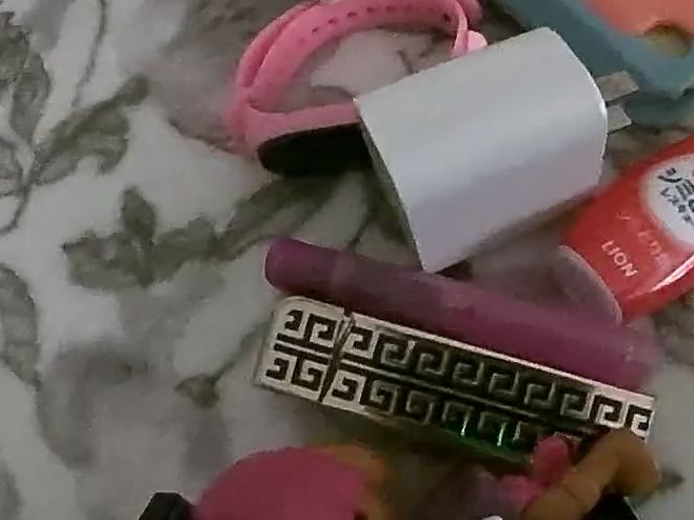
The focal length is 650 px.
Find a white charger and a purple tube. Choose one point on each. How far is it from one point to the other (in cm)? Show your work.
White charger: at (479, 150), depth ≈ 10.9 cm
Purple tube: at (448, 303), depth ≈ 12.6 cm
Offset in the image plane ≈ 2.6 cm
Depth offset = 12.6 - 10.9 = 1.7 cm
Distance = √(offset in the image plane² + depth offset²) = √(2.6² + 1.7²) = 3.1 cm
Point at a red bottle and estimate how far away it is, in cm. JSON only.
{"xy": [681, 213], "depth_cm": 12.1}
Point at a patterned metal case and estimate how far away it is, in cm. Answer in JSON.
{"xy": [448, 375], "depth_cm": 12.5}
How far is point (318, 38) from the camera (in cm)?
16.0
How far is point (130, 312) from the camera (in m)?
0.156
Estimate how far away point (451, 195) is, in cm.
11.3
